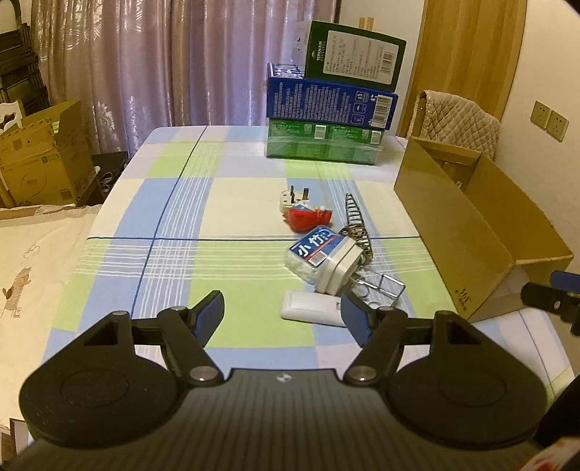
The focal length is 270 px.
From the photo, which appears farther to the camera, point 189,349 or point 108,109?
point 108,109

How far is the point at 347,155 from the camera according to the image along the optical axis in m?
0.597

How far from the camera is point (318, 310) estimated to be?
30.5 centimetres

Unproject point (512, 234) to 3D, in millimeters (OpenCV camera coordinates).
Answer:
(460, 9, 402)

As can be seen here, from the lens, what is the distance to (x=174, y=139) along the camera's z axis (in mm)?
639

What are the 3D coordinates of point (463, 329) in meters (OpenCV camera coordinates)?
(0.062, 0.035, 0.074)

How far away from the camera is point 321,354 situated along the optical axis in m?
0.278

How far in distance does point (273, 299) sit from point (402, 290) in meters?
0.179

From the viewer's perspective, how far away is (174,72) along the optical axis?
1189 mm

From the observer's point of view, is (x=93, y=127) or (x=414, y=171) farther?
(x=93, y=127)

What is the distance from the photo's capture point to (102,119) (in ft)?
4.267

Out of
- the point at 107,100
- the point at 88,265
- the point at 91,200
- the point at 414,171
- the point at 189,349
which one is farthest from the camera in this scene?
the point at 107,100

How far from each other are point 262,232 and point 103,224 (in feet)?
0.919

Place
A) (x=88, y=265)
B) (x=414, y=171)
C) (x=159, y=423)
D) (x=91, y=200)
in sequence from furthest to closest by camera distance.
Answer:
(x=91, y=200), (x=414, y=171), (x=88, y=265), (x=159, y=423)

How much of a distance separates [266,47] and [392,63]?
3.428 ft

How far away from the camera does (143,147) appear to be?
23.55 inches

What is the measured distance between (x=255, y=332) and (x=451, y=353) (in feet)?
0.851

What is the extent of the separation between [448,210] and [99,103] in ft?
5.835

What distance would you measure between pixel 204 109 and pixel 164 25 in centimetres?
57.2

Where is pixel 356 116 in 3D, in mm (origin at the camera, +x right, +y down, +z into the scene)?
(156, -245, 534)

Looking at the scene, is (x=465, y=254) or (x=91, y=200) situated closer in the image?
(x=465, y=254)

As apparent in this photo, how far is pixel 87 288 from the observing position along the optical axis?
0.299 metres

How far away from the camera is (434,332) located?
3.02 inches
